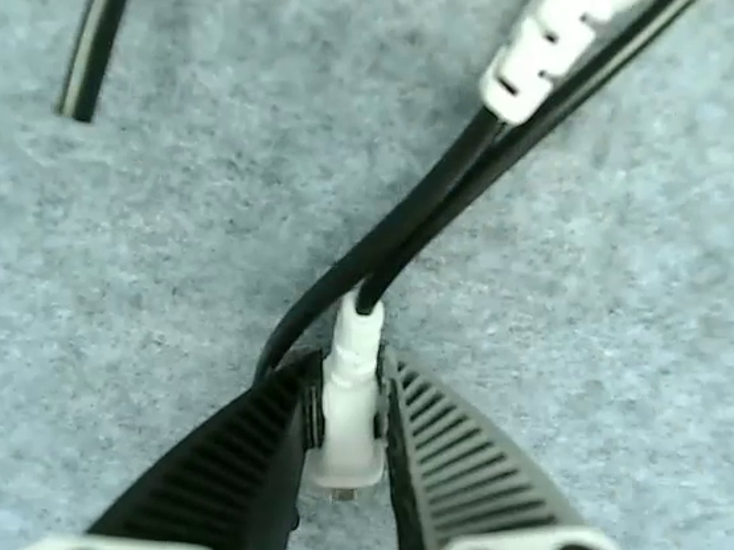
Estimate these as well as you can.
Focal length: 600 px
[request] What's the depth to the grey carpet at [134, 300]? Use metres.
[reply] About 0.120 m.
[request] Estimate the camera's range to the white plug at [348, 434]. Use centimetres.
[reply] Estimated at 12.2 cm.
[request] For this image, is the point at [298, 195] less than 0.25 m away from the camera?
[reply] Yes.
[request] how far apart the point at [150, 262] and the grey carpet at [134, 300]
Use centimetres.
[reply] I get 1.1 cm.
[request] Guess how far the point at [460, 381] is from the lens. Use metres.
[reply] Approximately 0.131 m.
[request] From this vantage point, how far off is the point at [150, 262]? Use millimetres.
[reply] About 114 mm.
